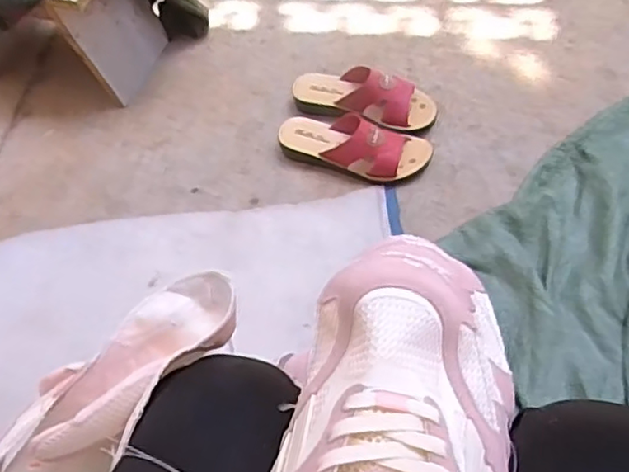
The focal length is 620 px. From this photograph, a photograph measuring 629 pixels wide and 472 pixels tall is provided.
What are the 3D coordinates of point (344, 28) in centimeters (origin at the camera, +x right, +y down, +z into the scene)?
(5.4, -37.7, 113.4)

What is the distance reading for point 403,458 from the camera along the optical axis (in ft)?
0.964

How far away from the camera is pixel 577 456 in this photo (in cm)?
32.6

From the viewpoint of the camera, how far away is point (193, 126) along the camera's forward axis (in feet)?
3.402

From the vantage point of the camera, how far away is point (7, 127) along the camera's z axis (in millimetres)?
1071

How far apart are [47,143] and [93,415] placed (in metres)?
0.741

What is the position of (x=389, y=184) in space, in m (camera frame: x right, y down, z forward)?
(0.112, -0.077, 0.935)

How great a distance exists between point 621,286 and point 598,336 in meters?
0.082

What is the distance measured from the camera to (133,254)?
2.959ft

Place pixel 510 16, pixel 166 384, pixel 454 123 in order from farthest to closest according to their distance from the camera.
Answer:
1. pixel 510 16
2. pixel 454 123
3. pixel 166 384

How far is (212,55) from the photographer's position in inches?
44.33

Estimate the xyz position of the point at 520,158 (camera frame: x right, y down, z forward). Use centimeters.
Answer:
(31.4, -11.9, 94.9)

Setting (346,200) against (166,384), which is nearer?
(166,384)

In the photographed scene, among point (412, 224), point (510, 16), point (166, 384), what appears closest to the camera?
point (166, 384)

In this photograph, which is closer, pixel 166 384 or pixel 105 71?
pixel 166 384

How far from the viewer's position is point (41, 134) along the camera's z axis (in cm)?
105.4

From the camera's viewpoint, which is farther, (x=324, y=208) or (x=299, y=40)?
(x=299, y=40)

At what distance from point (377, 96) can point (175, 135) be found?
339 millimetres

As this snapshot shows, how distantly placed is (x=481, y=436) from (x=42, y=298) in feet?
2.344

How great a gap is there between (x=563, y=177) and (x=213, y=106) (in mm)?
570

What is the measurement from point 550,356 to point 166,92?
2.456ft

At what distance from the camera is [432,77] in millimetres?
1054

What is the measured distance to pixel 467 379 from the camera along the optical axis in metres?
0.352
